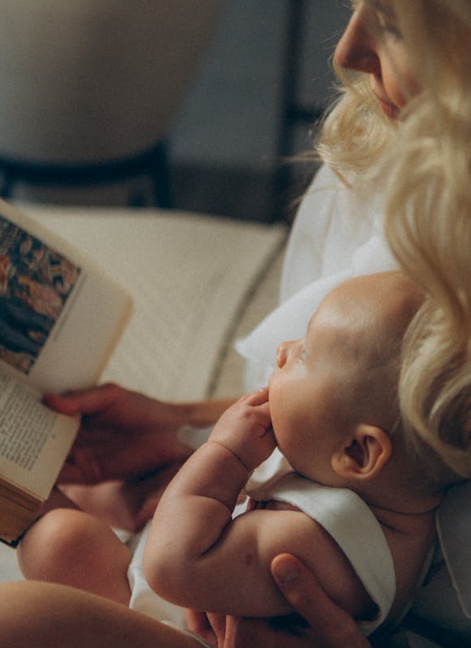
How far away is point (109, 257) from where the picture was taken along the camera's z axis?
1195 millimetres

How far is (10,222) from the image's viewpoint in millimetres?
791

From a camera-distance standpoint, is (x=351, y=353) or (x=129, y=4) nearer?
(x=351, y=353)

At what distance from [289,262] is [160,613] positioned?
0.39m

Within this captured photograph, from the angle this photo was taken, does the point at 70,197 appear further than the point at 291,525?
Yes

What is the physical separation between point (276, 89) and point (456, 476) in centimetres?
182

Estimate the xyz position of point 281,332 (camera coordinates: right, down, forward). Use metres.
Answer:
(0.04, 0.01, 0.74)

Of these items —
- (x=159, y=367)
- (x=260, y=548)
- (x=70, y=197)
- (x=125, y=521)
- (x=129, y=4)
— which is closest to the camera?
(x=260, y=548)

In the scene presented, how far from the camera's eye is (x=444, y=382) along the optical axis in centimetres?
55

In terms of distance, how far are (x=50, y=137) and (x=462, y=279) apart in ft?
4.18

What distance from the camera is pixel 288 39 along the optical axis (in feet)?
6.21

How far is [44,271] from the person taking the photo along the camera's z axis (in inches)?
31.8

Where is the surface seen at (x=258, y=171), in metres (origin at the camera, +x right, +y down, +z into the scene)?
(0.06, -0.41, 2.41)

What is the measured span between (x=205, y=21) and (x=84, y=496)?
105 cm

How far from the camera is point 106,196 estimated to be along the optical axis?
7.64 feet

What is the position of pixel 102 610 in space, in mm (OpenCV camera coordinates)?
(-79, 170, 536)

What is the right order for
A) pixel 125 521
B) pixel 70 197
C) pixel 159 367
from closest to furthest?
pixel 125 521 < pixel 159 367 < pixel 70 197

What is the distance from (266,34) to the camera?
2211mm

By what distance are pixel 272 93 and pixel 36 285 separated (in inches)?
63.5

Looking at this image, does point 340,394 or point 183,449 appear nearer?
point 340,394

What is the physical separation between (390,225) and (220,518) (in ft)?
0.71

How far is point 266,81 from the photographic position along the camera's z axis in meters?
2.28

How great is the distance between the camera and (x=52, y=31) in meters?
1.53
